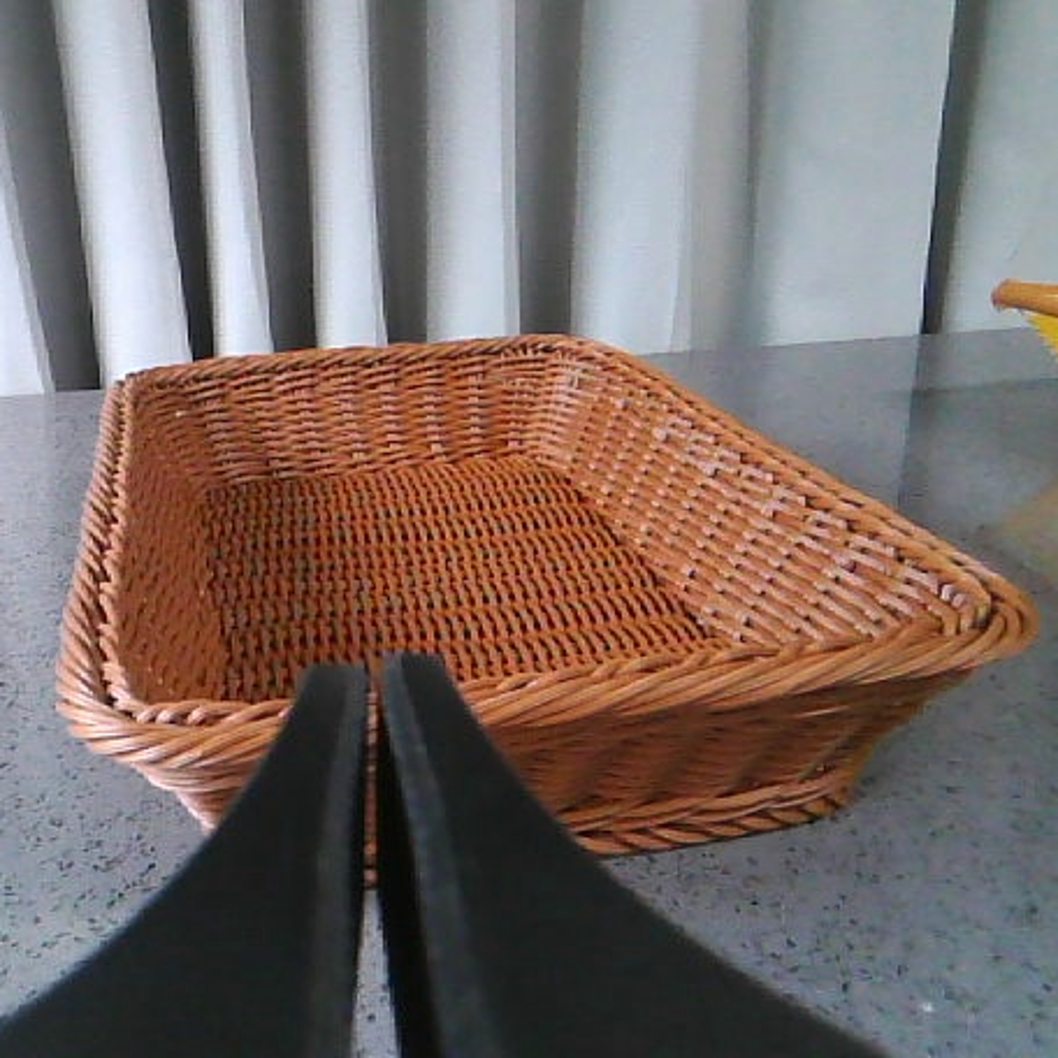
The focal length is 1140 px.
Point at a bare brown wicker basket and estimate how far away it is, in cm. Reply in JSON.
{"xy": [764, 618], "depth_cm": 36.8}
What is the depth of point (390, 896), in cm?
9.9
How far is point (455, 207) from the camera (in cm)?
74.3
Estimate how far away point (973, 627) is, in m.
0.276
